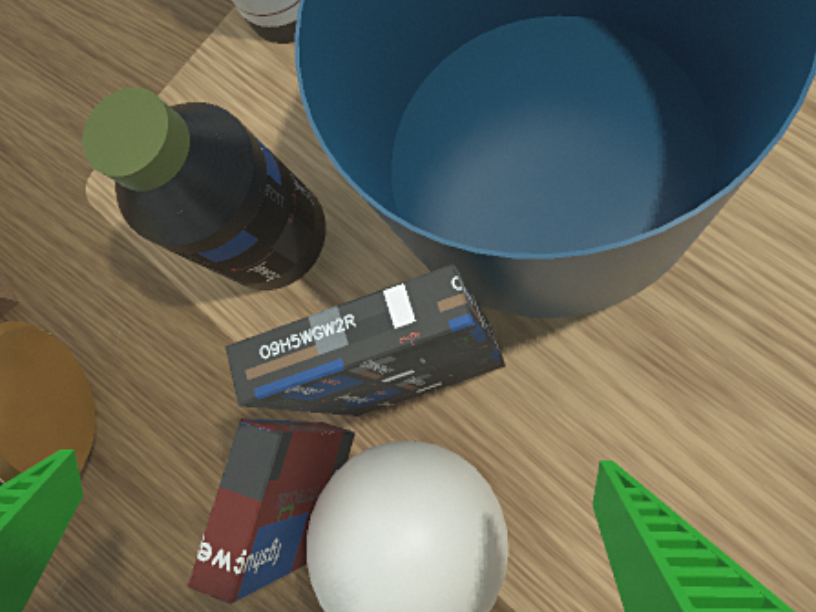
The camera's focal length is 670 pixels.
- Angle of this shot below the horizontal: 74 deg
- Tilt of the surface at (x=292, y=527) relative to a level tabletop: 90 deg
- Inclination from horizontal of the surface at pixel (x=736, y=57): 89 deg
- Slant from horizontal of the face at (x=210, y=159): 57 deg
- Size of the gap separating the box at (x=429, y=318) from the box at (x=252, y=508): 0.7 cm
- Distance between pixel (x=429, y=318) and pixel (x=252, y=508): 8.7 cm
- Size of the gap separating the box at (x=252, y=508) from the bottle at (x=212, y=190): 6.4 cm
